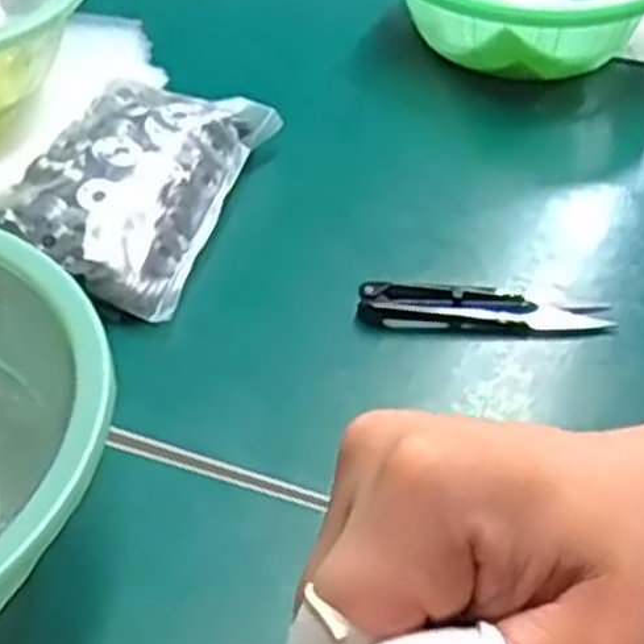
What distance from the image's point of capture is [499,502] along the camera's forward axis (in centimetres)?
20.5

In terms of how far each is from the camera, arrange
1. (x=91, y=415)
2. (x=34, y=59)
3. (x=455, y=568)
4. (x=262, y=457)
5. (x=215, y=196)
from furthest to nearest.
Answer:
(x=34, y=59), (x=215, y=196), (x=262, y=457), (x=91, y=415), (x=455, y=568)

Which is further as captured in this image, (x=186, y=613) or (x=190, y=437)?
(x=190, y=437)

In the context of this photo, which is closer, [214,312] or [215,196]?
[214,312]

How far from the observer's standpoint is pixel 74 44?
567mm

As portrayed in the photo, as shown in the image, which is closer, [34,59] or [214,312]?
[214,312]

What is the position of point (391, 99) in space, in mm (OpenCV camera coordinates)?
(40, -124, 585)

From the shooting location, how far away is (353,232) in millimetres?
469

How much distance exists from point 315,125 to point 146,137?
0.401 ft

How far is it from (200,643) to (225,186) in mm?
231

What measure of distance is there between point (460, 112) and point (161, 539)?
323mm

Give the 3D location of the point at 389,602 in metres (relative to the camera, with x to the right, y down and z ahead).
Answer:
(0.013, 0.055, 0.201)

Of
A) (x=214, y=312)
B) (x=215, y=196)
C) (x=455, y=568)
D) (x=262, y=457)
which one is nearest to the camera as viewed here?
(x=455, y=568)

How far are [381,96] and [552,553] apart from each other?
0.424 metres

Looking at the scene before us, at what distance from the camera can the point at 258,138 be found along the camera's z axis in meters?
0.506

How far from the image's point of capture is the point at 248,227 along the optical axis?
1.535 feet

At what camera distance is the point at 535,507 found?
0.675 feet

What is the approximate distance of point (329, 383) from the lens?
15.56 inches

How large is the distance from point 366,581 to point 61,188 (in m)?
0.286

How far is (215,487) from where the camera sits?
0.353 metres

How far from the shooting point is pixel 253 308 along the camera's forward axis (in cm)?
42.8

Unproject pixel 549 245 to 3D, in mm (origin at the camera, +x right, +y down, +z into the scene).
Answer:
(102, -34, 461)

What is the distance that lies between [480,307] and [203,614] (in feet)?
0.577
